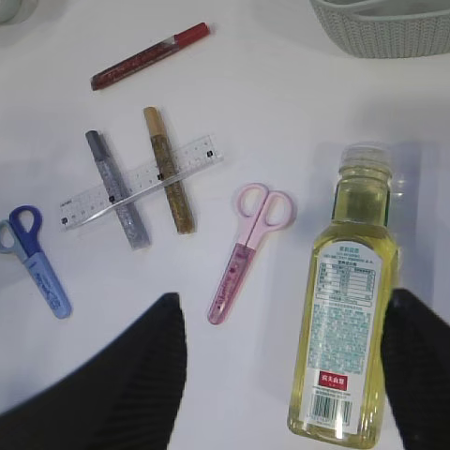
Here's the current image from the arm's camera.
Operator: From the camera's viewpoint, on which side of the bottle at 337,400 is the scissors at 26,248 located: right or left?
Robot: left
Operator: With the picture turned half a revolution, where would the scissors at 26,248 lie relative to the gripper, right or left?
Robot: right
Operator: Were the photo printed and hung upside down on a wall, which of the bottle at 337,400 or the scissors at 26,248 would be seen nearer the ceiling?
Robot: the bottle
